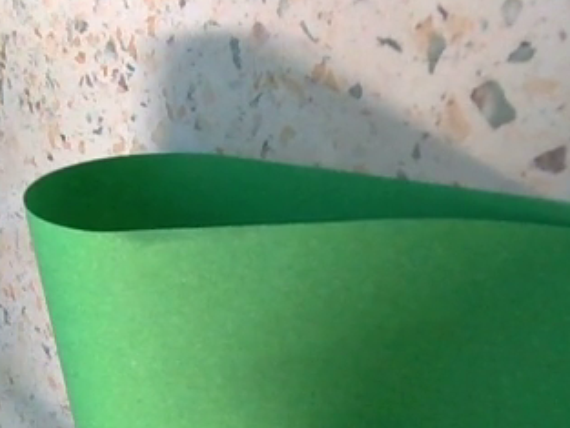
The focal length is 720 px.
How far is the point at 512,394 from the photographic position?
6.7 centimetres

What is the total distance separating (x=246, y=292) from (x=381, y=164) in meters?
0.02

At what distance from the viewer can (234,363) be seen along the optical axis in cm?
8.8

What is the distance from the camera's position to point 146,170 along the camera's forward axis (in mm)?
98

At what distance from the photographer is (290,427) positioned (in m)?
0.09

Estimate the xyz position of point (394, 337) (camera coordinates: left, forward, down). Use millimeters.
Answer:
(-12, 74, 13)

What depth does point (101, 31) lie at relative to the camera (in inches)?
4.34

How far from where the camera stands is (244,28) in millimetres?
88

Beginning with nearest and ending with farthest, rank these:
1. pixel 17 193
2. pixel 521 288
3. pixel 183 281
pixel 521 288
pixel 183 281
pixel 17 193

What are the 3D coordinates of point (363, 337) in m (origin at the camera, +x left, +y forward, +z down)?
(-0.009, 0.076, 0.013)

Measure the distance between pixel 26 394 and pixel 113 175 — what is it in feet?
0.25

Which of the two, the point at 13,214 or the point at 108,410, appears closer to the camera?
the point at 108,410

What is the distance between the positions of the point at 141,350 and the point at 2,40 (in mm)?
67

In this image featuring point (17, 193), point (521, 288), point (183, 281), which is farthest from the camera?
point (17, 193)

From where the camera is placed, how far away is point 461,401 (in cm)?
7.1

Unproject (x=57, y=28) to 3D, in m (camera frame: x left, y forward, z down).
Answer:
(0.036, 0.119, -0.029)

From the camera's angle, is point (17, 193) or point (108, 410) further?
point (17, 193)

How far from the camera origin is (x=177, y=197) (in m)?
0.10

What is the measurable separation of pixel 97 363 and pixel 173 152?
0.03 metres

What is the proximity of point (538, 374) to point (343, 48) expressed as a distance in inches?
1.54

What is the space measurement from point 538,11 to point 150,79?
0.06 m

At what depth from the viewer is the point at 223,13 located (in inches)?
3.57

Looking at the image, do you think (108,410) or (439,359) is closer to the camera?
(439,359)
